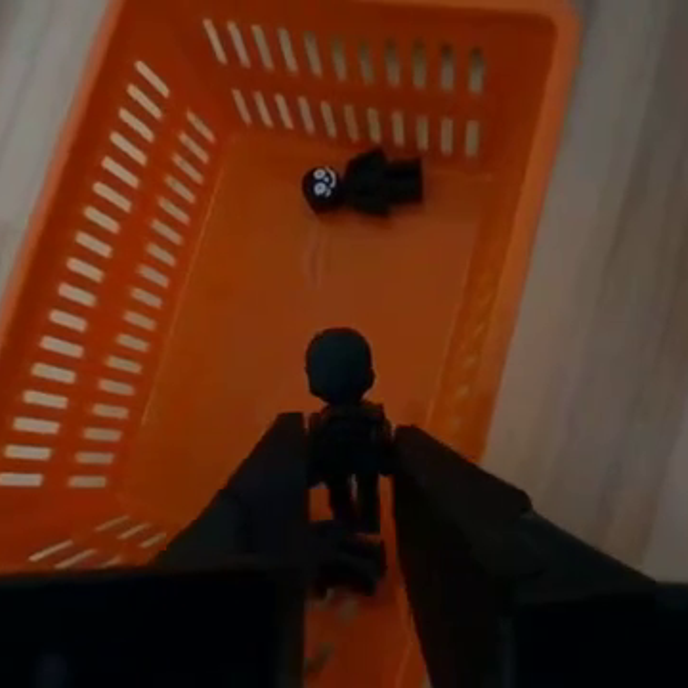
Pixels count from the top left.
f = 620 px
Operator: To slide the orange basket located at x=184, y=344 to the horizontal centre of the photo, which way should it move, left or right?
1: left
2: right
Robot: 2
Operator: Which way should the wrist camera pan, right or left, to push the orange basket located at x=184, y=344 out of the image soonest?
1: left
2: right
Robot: 2
